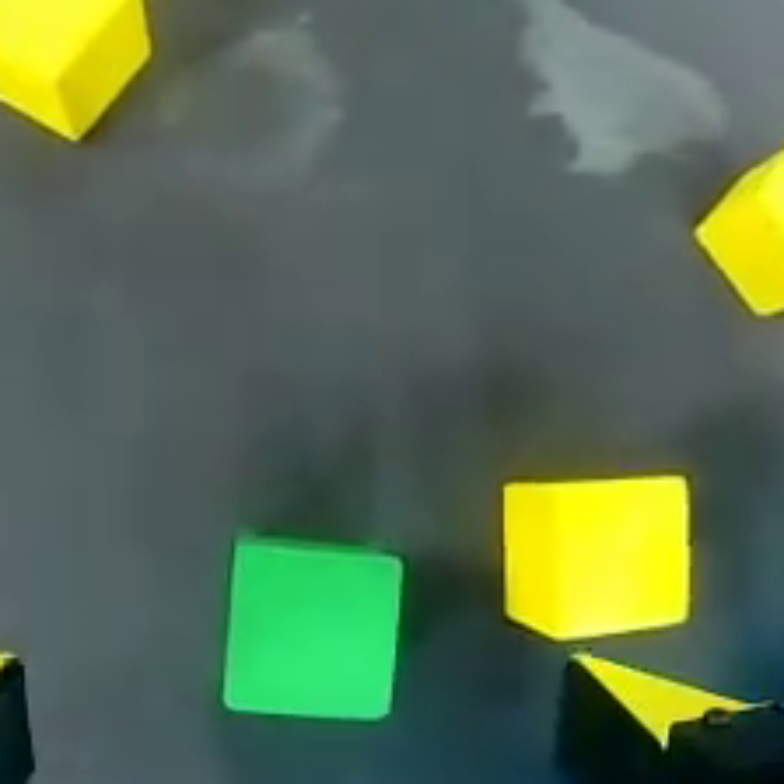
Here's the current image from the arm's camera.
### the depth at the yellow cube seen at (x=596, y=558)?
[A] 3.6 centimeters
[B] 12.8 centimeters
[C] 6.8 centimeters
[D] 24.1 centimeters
B

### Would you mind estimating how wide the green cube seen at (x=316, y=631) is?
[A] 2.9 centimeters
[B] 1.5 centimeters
A

